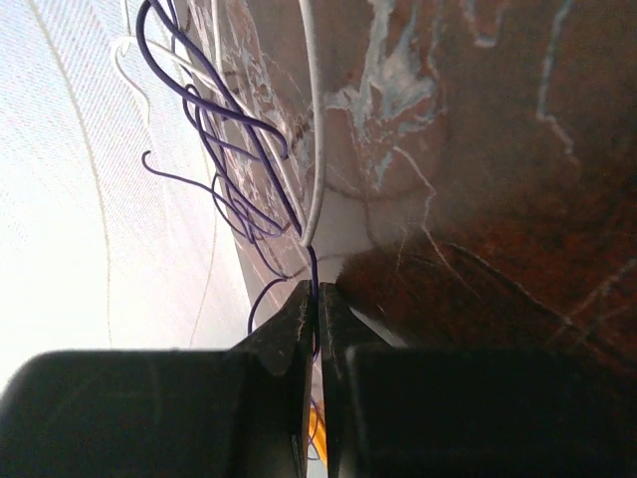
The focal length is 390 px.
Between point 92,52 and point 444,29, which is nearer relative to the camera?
point 444,29

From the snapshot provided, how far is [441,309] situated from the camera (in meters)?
0.09

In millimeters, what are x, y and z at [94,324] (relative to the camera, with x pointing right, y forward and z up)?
(-238, 405, -86)

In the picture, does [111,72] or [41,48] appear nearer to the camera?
[41,48]

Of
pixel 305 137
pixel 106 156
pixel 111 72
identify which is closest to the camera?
pixel 305 137

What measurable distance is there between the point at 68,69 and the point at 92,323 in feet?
0.93

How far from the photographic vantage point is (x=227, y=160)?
0.735 feet

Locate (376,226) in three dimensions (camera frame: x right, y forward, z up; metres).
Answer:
(0.013, 0.094, 0.004)

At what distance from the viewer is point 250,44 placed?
0.12 meters

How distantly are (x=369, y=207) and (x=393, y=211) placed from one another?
10 millimetres

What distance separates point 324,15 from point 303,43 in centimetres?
1.3

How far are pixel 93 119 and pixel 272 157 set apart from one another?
15.6cm

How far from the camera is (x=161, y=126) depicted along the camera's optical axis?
26.5cm

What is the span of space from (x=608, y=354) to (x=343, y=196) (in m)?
0.07

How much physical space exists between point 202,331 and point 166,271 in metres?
0.20

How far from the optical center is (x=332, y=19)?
0.07 m

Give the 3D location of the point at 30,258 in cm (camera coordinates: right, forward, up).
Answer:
(-21.9, 29.1, -1.2)

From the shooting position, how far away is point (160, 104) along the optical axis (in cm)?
25.1

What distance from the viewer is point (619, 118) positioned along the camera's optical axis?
3.8 cm

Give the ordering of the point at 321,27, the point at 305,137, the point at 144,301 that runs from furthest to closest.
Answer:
the point at 144,301 → the point at 305,137 → the point at 321,27

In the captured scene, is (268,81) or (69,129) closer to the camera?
(268,81)

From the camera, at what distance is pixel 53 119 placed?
8.73 inches

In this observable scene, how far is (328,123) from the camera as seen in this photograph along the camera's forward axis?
0.305ft
